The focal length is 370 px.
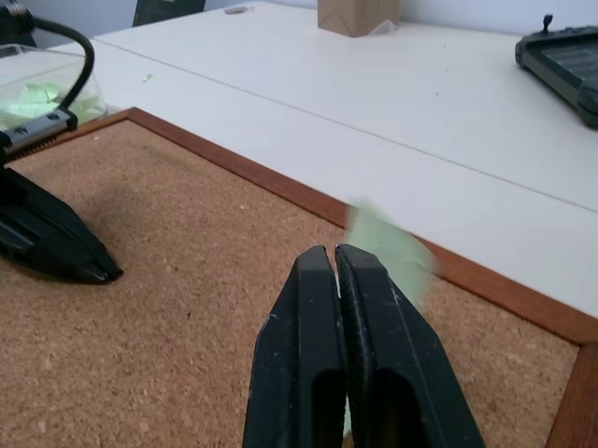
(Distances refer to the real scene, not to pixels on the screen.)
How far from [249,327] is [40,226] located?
4.05 inches

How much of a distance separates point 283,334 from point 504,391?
0.337 feet

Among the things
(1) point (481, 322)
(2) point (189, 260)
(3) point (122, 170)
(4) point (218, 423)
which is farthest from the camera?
(3) point (122, 170)

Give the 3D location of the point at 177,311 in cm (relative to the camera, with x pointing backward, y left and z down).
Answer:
(-15.9, 5.0, 3.7)

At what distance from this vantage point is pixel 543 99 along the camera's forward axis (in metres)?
0.335

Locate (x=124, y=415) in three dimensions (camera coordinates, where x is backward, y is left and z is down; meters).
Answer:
(-0.125, 0.059, 0.066)

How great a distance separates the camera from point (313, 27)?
0.589 metres

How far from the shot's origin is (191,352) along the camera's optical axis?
5.63 inches

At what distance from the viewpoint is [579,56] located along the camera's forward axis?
374 millimetres

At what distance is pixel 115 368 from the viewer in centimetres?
13.9

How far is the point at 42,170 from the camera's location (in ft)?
0.861

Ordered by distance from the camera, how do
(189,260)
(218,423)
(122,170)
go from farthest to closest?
(122,170) → (189,260) → (218,423)

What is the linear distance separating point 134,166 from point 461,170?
228mm

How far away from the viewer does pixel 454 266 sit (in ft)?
0.557

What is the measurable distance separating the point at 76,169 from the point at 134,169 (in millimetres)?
44

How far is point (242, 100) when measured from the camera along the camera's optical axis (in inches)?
14.71

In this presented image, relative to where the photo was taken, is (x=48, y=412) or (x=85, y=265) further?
(x=85, y=265)

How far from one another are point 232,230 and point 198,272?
0.033m

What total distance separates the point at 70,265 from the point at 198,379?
3.17 inches

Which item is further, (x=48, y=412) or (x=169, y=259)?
(x=169, y=259)

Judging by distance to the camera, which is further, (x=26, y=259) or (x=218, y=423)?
(x=26, y=259)

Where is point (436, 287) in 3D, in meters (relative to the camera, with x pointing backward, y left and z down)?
(-0.162, -0.062, 0.028)

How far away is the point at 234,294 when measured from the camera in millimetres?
165
